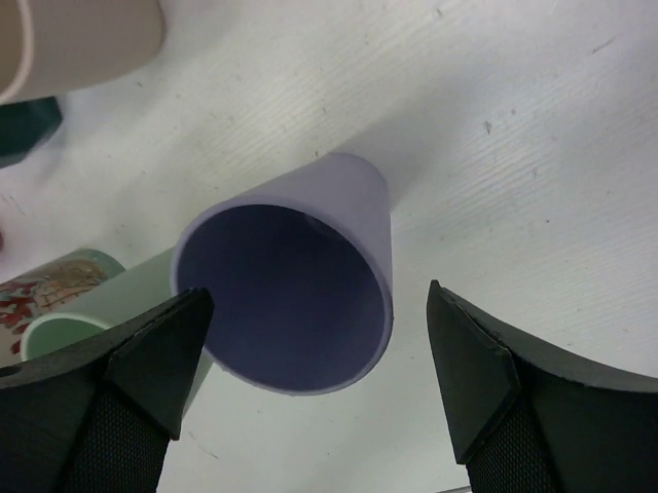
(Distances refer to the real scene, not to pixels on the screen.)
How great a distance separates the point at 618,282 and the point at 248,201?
23.5 centimetres

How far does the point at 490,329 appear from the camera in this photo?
0.106 meters

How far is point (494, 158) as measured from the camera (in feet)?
0.753

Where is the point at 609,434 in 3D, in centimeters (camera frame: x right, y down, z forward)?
(4.2, 2.8, 6.0)

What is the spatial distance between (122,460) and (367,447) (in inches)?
11.89

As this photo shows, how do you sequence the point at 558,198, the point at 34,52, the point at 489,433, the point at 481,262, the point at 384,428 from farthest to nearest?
the point at 384,428
the point at 481,262
the point at 558,198
the point at 34,52
the point at 489,433

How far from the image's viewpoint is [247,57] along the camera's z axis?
0.774 feet

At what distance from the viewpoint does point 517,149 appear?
0.737ft

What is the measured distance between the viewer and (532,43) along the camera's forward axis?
202 mm

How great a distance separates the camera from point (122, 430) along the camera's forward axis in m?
0.097

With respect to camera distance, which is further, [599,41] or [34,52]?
[599,41]

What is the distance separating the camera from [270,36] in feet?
0.748

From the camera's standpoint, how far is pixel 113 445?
0.093 metres

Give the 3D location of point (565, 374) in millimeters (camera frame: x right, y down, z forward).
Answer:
(42, 23, 73)

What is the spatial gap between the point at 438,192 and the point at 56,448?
21.8 cm

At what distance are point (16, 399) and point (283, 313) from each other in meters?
0.135

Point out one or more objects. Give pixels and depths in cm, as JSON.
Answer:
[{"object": "lavender cup", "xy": [308, 277], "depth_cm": 22.9}, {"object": "light green cup", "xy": [139, 293], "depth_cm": 20.6}]
